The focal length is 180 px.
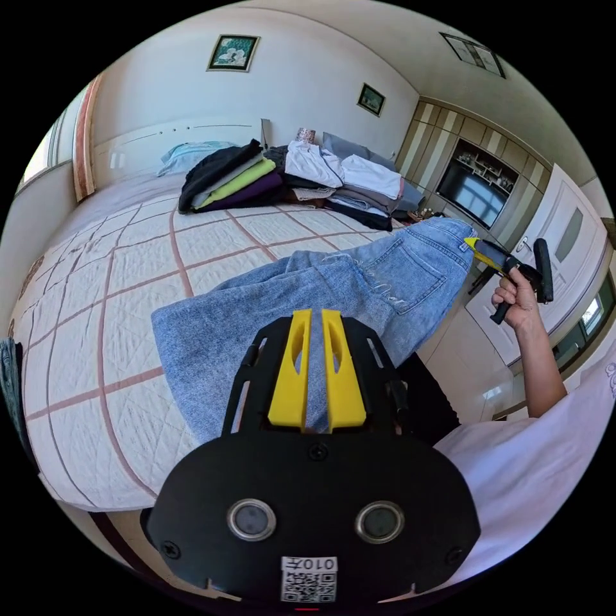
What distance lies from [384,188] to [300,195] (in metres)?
0.450

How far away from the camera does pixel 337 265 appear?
46.0cm

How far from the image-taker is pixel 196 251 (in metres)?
0.468

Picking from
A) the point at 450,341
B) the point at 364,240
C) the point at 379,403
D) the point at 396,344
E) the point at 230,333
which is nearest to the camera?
the point at 379,403

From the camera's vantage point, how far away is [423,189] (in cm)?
352.2

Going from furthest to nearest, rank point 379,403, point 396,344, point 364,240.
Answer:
point 364,240, point 396,344, point 379,403

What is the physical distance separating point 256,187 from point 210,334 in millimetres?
742

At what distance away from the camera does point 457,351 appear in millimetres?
1606

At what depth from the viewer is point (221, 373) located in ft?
0.821

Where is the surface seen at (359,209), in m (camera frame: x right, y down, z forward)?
(0.280, -0.585, 0.883)

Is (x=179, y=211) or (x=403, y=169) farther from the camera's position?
(x=403, y=169)

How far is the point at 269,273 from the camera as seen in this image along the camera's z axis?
1.360ft

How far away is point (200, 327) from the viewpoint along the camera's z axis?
270 millimetres

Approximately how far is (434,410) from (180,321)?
27.84 inches

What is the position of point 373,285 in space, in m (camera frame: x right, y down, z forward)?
(0.180, -0.083, 0.482)

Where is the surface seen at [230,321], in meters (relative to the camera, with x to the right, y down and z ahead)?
(-0.139, 0.011, 0.300)

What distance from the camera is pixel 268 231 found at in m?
0.618

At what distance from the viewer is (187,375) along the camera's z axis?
0.229 m

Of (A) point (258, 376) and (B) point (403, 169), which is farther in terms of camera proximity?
(B) point (403, 169)

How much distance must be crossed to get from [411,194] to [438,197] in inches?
37.14

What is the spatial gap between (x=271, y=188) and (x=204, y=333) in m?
0.771

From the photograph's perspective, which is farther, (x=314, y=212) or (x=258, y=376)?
(x=314, y=212)

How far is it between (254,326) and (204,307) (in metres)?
0.096
